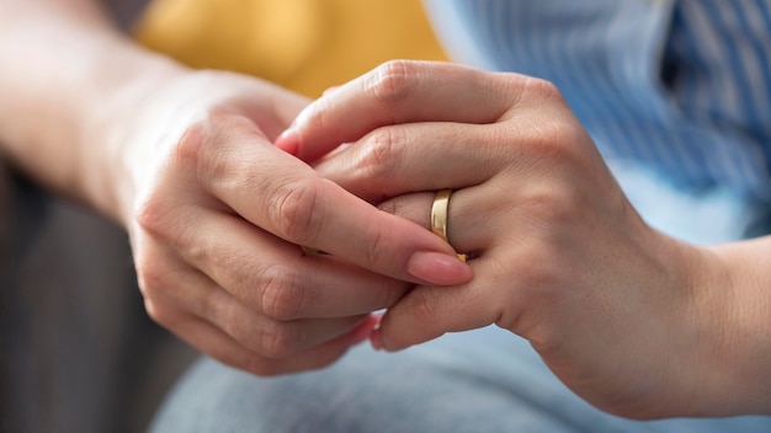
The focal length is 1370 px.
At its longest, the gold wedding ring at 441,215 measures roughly 2.0 cm.
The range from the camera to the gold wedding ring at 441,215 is 38.3 cm.
